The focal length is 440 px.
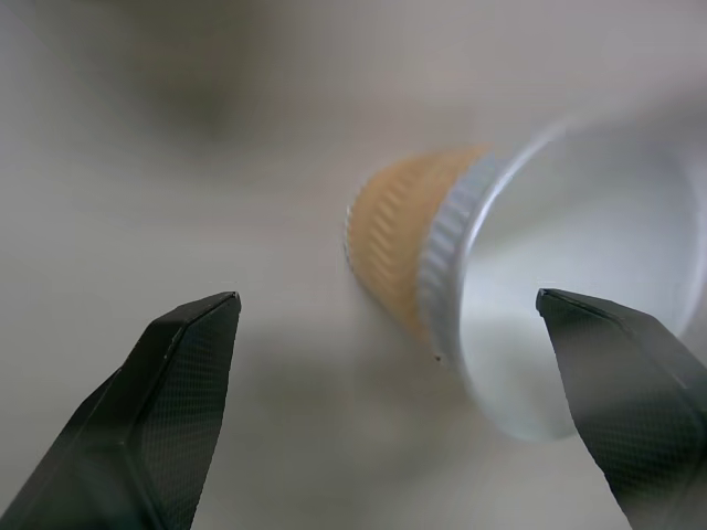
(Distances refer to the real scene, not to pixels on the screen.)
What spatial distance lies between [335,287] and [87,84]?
0.106 metres

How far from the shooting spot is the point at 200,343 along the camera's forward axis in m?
0.078

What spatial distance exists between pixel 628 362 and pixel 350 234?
109 millimetres

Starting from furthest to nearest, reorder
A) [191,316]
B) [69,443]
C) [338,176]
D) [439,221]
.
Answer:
[338,176] → [439,221] → [191,316] → [69,443]

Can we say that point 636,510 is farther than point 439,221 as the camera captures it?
No

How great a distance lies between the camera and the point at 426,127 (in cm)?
17.4

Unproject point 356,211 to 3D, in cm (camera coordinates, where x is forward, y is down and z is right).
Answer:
(16.5, -2.0, 0.3)

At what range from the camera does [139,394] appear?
61 millimetres

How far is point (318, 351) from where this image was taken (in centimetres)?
17.2

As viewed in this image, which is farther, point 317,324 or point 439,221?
point 317,324

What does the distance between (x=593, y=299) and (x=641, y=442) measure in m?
0.029

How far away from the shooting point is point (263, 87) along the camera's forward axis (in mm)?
147

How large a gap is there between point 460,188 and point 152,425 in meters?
0.076

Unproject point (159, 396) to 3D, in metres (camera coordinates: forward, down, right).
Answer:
(0.062, 0.019, -0.027)

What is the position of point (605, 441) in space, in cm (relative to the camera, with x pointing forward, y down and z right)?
(7.5, 3.1, 4.5)

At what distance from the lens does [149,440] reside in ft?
0.194

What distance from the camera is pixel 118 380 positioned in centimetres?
6.4

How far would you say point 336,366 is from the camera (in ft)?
0.579

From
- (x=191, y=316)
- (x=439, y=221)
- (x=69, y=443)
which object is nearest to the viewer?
(x=69, y=443)

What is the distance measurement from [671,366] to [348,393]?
0.131m

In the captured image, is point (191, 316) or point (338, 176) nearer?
point (191, 316)

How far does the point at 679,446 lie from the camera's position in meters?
0.062
